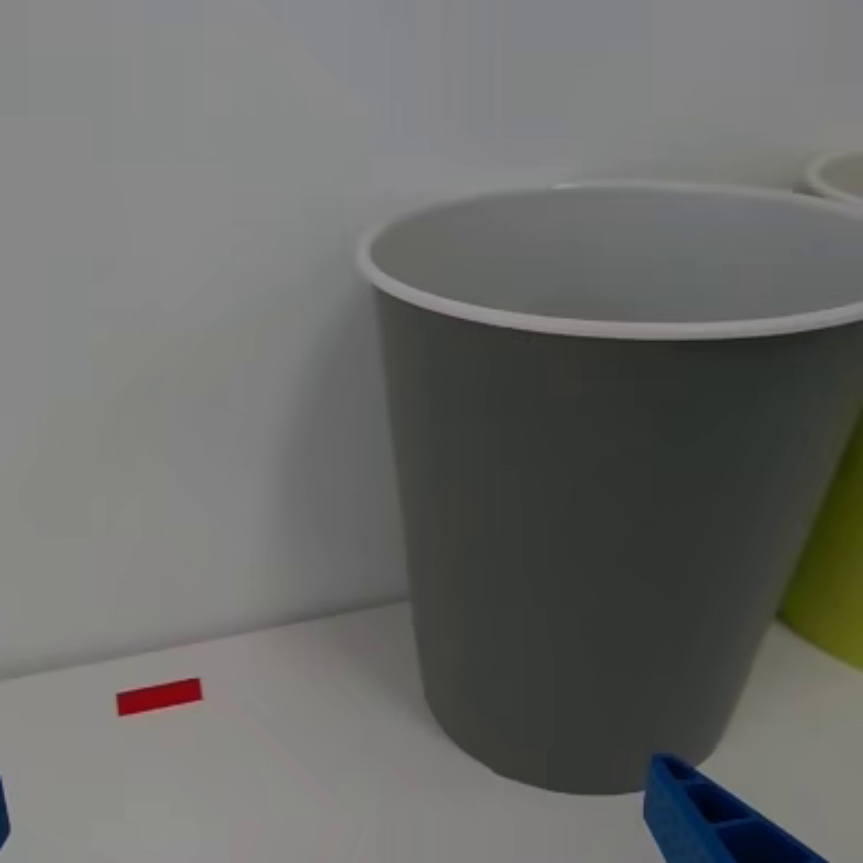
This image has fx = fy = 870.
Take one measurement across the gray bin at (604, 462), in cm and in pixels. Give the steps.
Actual size ≈ 28.3 cm
Edges: (611, 185), (611, 791)
Size in the image = 791 - 185 = 606 px
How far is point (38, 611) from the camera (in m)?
0.470
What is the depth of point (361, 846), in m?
0.378
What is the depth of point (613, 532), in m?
0.303
